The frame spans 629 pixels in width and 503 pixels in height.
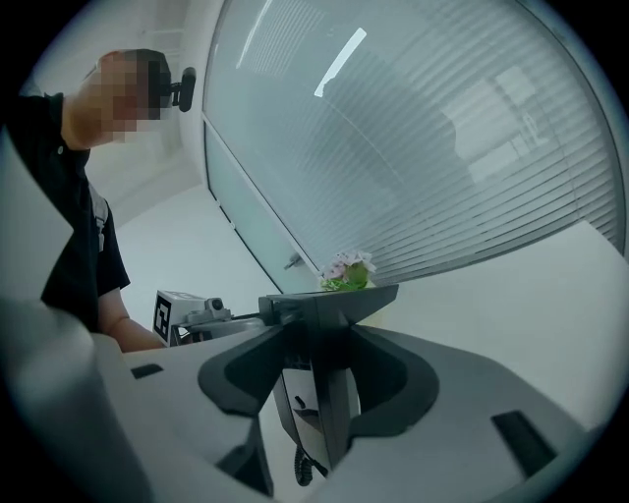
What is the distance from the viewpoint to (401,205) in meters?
0.35

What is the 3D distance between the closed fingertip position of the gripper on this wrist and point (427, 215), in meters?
0.39

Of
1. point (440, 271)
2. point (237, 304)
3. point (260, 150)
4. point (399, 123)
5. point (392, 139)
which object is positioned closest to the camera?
point (399, 123)

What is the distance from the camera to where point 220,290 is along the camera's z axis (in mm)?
1283

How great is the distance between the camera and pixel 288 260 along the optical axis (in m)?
0.96

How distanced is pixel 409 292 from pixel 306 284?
27.35 inches

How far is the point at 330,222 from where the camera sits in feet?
1.81

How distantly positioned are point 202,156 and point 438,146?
5.650 ft

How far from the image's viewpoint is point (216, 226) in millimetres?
1431

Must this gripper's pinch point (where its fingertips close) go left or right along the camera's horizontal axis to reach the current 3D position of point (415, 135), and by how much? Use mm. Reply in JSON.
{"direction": "right", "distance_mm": 224}

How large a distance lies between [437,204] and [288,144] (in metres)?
0.52

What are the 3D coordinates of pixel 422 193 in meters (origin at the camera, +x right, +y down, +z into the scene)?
(0.256, -0.142, 0.302)

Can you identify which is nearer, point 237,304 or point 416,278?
point 416,278

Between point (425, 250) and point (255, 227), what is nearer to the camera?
point (425, 250)

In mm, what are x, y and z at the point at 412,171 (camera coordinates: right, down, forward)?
(227, -190, 290)

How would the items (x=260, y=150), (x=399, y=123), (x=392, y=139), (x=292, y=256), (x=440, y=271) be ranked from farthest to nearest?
(x=292, y=256), (x=260, y=150), (x=440, y=271), (x=392, y=139), (x=399, y=123)

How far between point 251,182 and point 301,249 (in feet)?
1.52

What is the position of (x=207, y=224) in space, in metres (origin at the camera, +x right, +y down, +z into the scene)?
(-1.170, -0.296, 1.391)

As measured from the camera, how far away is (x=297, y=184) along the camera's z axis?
1.814 ft

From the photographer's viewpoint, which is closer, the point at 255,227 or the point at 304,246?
the point at 304,246

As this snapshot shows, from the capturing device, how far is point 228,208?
133.1 cm

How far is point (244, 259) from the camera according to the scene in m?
1.47

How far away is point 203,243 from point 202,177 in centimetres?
78.0

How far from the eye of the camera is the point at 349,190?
43.0cm

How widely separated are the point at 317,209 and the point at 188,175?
6.560 feet

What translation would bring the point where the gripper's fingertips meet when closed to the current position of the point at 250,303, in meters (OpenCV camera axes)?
(-0.651, 0.460, 1.265)

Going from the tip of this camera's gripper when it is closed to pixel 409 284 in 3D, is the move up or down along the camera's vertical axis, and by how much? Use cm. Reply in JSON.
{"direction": "down", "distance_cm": 4.7}
